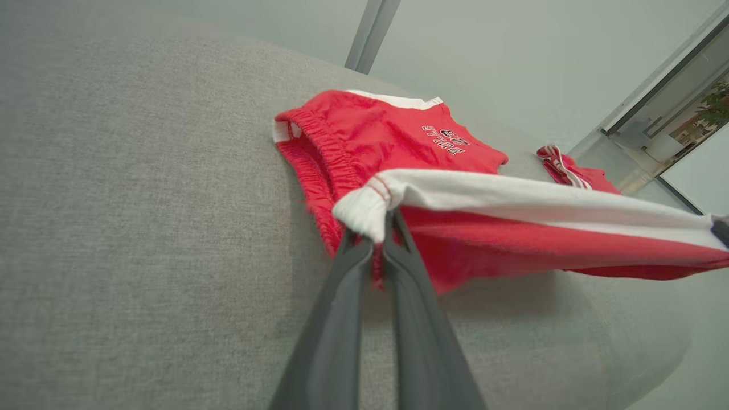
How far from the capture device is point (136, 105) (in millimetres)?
192

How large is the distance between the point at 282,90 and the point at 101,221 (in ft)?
0.64

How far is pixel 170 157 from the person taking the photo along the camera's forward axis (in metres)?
0.18

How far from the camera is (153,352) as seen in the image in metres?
0.12

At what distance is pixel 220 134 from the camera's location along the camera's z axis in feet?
0.68

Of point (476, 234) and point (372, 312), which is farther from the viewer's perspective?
point (372, 312)

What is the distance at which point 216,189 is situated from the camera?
0.18m

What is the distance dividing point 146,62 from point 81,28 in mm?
72

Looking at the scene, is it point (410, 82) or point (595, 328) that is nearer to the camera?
point (595, 328)

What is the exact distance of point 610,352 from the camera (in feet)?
0.83

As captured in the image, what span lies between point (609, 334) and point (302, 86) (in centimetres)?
40.6

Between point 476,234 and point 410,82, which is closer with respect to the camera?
point 476,234

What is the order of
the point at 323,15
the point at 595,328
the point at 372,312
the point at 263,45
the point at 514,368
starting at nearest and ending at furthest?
the point at 372,312 → the point at 514,368 → the point at 595,328 → the point at 263,45 → the point at 323,15

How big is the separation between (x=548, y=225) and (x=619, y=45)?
1.15 metres

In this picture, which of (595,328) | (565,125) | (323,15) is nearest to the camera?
(595,328)

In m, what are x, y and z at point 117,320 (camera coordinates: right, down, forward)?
(-0.110, 0.055, 0.119)

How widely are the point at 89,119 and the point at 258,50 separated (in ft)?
0.69

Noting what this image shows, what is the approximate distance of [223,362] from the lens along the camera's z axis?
12.8 cm

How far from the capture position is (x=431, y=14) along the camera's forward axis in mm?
677

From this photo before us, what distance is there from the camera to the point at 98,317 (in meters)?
0.12

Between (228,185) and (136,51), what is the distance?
169 millimetres

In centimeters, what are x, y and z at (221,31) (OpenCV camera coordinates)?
(-17.4, -20.1, 33.1)

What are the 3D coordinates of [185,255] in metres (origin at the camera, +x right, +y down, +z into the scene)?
(-0.095, 0.032, 0.146)
